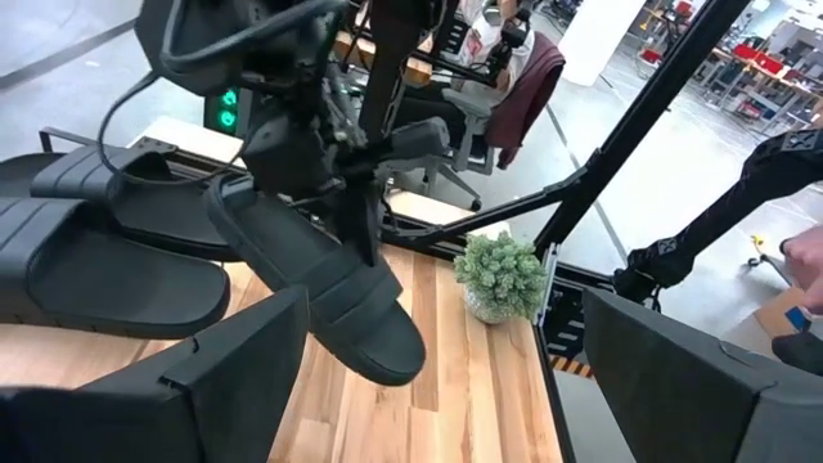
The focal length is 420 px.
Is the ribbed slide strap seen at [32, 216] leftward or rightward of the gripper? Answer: Left.
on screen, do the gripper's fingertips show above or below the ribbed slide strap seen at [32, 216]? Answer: Below.
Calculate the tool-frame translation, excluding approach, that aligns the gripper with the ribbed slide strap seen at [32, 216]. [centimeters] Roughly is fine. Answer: 32cm to the left, then 4cm down.
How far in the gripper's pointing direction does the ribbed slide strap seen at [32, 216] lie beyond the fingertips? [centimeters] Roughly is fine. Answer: 22cm.
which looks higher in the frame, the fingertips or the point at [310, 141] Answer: The point at [310, 141].
